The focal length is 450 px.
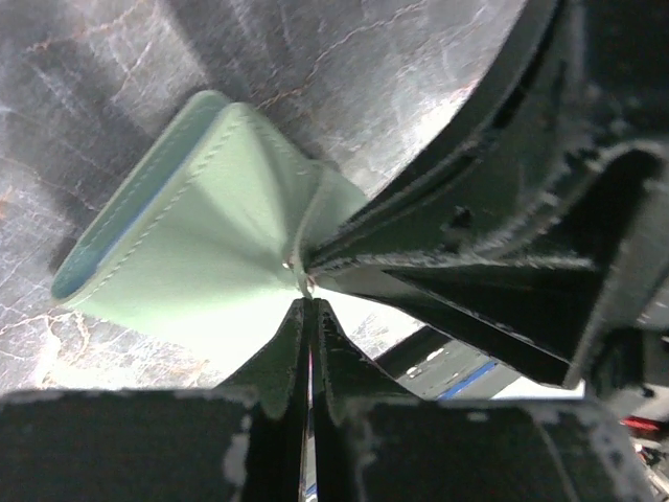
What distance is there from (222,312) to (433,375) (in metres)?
0.184

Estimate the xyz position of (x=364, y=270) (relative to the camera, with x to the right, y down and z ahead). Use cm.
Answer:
(0.8, 0.5, 12.3)

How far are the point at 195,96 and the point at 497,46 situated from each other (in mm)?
105

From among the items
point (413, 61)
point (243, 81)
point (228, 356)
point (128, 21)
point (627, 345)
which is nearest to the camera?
point (627, 345)

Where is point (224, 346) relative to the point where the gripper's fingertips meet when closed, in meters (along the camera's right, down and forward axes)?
(-0.032, 0.016, 0.013)

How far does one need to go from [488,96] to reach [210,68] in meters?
0.071

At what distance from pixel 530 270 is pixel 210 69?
9.3 centimetres

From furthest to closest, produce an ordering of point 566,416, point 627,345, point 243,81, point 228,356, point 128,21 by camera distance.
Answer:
point 228,356
point 243,81
point 128,21
point 627,345
point 566,416

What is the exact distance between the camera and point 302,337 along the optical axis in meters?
0.107

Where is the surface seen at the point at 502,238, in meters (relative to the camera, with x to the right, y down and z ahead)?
(0.023, -0.002, 0.064)

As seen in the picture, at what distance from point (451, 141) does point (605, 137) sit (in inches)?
2.26

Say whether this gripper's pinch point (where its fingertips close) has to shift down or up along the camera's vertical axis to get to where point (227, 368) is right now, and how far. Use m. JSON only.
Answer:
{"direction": "down", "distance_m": 0.031}

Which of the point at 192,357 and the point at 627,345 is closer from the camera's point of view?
the point at 627,345

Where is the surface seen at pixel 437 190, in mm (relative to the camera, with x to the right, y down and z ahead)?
(21, -12, 93)

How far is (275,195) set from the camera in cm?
13.6

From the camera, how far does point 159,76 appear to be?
0.112 metres

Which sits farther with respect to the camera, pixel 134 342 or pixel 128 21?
pixel 134 342

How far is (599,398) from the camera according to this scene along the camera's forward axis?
89 millimetres

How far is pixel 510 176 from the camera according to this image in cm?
6.3

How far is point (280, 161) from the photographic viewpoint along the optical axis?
13.2 cm

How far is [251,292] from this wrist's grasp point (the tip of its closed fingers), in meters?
0.021

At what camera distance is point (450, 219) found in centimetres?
8.3

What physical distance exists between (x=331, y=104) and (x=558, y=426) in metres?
0.123

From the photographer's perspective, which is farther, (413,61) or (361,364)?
(413,61)

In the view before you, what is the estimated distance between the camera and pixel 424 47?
0.473 ft

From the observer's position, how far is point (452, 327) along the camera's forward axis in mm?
128

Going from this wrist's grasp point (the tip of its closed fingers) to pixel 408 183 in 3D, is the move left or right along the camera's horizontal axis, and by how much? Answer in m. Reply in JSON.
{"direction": "right", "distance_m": 0.024}
